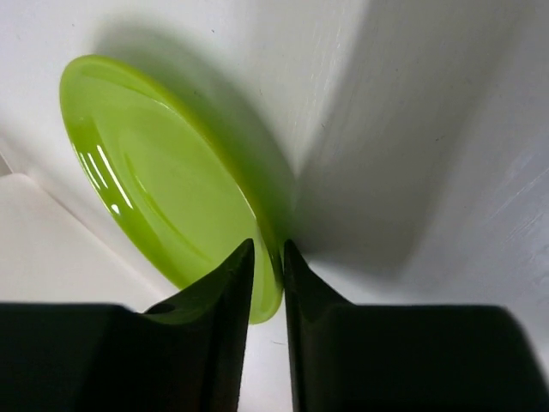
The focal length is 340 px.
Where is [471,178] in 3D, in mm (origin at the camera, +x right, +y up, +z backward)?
(46, 6, -82)

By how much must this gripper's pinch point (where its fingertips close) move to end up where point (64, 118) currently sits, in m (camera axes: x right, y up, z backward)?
(-0.107, 0.063, -0.024)

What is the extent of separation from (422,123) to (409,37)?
0.78 inches

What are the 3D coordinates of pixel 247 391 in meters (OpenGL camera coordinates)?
(-0.036, -0.193, -0.344)

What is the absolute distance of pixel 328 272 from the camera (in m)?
0.14

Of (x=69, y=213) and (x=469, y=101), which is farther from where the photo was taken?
(x=69, y=213)

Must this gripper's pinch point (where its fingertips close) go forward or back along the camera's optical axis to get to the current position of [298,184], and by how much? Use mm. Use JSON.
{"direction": "back", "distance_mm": 28}

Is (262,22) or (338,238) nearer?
(262,22)

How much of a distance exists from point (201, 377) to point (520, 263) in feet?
0.27

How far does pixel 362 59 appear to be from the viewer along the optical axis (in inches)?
3.22

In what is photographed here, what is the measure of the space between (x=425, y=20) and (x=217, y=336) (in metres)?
0.08

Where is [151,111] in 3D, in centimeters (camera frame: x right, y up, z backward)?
(-5.6, 3.9, -14.3)

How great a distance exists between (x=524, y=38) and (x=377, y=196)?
0.05 m

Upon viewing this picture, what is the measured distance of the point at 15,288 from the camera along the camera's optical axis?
28.6 centimetres

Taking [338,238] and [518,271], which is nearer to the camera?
[518,271]

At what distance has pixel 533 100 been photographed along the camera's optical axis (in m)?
0.07

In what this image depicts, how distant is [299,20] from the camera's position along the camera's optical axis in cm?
8.6

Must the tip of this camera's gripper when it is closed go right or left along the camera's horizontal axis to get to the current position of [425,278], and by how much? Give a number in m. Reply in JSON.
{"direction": "right", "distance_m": 0.052}

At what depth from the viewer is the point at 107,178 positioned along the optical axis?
0.20 m

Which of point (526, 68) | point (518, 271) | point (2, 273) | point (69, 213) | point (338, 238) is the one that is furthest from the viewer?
point (69, 213)

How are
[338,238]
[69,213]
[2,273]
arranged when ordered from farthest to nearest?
1. [69,213]
2. [2,273]
3. [338,238]

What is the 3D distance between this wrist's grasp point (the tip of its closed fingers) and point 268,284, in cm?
1.8

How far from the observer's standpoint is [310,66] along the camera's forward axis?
0.09 meters

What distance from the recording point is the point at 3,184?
0.38 metres

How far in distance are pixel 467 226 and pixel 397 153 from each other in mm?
27

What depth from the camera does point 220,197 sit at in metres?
0.15
